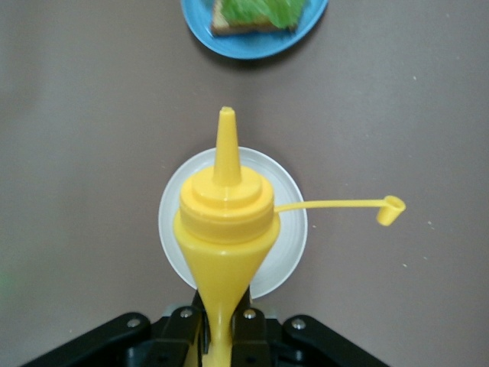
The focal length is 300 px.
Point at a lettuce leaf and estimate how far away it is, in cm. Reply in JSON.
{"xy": [284, 13], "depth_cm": 34.8}
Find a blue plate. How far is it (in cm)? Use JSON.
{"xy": [250, 46], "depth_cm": 36.7}
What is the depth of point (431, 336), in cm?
34.9
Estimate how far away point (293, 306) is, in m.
0.385
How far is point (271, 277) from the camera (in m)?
0.370
